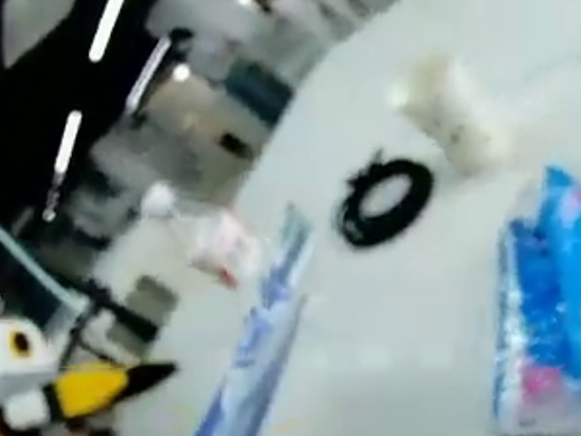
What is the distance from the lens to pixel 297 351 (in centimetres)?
35.1

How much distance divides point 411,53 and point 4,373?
673mm

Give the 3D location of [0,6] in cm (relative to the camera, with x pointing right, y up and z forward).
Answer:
(-188.4, 169.4, 216.0)

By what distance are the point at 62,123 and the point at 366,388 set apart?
570.2 cm

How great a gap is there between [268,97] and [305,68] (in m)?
0.699

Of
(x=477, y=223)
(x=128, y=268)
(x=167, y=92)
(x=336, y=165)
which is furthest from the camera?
(x=167, y=92)

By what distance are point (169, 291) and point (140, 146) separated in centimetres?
358.9

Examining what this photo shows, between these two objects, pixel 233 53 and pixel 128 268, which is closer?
pixel 128 268

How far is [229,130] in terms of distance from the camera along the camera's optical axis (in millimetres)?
4988

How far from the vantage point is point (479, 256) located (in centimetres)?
26.5

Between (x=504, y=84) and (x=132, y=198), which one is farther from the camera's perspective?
(x=132, y=198)

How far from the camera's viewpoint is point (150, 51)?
4912 millimetres

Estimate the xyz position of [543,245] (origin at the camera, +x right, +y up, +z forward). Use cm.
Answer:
(15.3, -0.6, 21.4)

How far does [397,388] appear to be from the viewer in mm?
242

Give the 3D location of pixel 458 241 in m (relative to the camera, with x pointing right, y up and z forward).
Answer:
(0.126, -0.011, 0.291)

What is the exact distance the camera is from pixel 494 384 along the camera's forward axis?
0.633 feet

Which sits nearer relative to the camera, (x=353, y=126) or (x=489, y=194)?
(x=489, y=194)

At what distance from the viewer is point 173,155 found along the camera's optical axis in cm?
518.9

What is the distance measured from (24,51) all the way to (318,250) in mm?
3701

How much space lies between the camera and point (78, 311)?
24.08 inches

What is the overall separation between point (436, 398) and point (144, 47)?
5.573 meters

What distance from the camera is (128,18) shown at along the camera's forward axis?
15.394 feet

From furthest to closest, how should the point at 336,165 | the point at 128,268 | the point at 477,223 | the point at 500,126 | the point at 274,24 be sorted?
the point at 274,24
the point at 128,268
the point at 336,165
the point at 500,126
the point at 477,223
